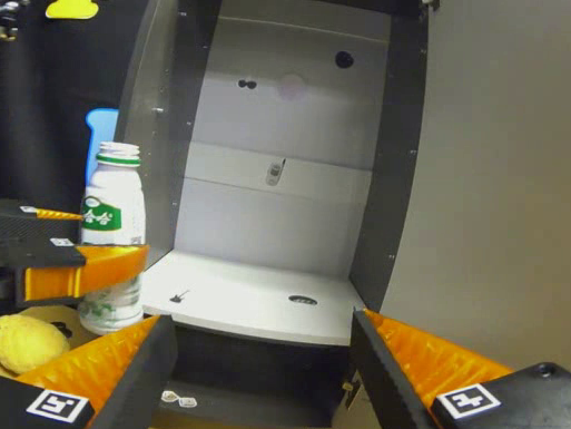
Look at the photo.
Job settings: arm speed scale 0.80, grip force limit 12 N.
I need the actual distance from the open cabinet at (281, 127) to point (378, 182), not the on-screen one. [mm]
206
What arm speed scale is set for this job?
0.80
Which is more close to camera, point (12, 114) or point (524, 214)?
point (524, 214)
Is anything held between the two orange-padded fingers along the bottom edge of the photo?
No, the gap between those two fingers is empty.
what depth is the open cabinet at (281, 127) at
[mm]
621
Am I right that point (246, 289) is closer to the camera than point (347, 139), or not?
Yes
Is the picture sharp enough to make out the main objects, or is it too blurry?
It is somewhat soft, but the main objects can be made out clearly.
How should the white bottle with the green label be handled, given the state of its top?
Keep it upright and grip its sides gently.
